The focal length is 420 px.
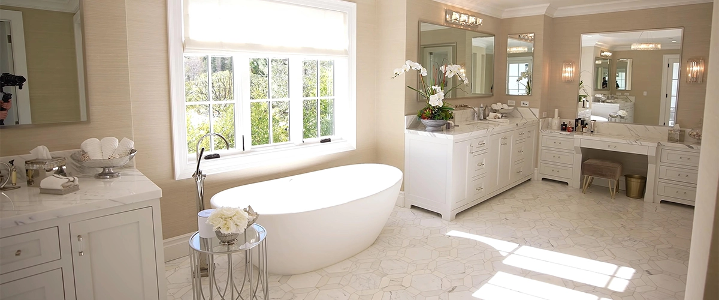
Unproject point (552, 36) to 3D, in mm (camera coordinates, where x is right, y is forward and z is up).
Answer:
(2734, 5984, 1606)

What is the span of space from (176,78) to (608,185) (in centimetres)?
548

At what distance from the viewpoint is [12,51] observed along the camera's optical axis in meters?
2.39

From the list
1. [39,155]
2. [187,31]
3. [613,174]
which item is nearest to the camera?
[39,155]

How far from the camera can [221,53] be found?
11.3ft

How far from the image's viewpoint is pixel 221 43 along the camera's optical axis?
343cm

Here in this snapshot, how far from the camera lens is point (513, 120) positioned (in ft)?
18.6

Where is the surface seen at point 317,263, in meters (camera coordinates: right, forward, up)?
(-0.32, 3.22, -0.87)

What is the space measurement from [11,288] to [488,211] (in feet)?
13.5

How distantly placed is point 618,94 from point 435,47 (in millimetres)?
2605

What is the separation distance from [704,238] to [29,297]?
8.21 feet

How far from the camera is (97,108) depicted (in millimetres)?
2736

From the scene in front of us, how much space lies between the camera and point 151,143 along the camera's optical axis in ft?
10.3

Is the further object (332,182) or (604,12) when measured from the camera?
(604,12)

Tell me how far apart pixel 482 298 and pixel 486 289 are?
14 centimetres

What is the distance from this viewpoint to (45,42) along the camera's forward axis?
2.52 meters

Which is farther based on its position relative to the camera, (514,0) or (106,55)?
(514,0)

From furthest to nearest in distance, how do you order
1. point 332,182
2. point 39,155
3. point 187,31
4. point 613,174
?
1. point 613,174
2. point 332,182
3. point 187,31
4. point 39,155

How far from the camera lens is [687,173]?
188 inches

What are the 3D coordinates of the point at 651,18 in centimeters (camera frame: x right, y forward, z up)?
(358, 518, 160)

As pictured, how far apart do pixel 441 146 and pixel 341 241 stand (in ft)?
5.39

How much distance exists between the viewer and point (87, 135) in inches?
107
